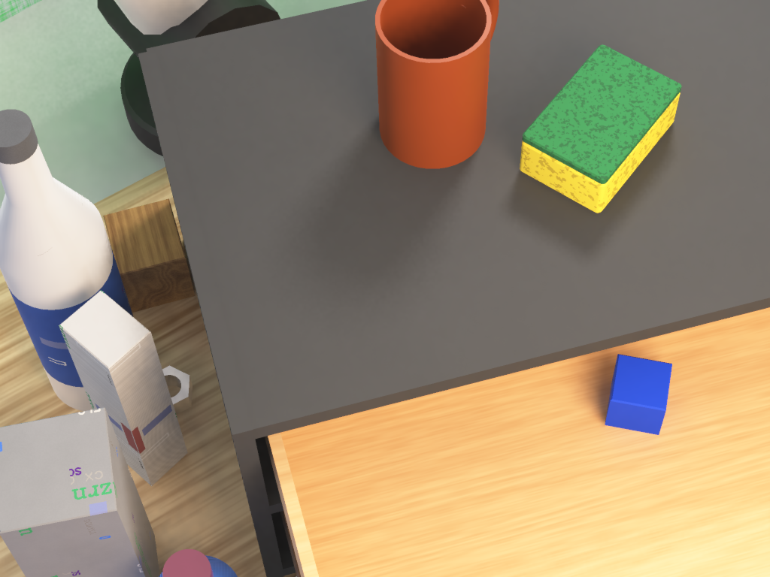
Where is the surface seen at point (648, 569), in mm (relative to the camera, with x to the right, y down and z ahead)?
(166, 177, 927)

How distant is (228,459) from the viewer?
1.113 metres

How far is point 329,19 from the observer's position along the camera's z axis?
1.042m

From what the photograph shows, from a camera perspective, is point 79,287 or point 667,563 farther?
point 79,287

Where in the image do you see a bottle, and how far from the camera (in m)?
(50, 252), 0.969 m

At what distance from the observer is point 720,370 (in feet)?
3.290

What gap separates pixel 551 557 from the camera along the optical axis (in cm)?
93.2

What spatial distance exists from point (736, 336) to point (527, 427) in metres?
0.163

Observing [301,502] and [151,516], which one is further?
[151,516]

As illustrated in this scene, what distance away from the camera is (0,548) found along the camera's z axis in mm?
1078

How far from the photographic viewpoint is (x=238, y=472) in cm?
110.6

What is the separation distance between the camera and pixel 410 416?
3.244 feet

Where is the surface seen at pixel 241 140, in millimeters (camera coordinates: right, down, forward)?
(-96, -99, 984)

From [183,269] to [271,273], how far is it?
0.246 meters

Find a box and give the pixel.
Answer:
(125,384)

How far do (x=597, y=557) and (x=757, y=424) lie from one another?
0.482ft

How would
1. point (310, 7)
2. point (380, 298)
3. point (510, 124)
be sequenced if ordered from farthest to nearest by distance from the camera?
point (310, 7) > point (510, 124) > point (380, 298)

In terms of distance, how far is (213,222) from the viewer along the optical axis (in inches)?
37.36

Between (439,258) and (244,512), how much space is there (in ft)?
0.920
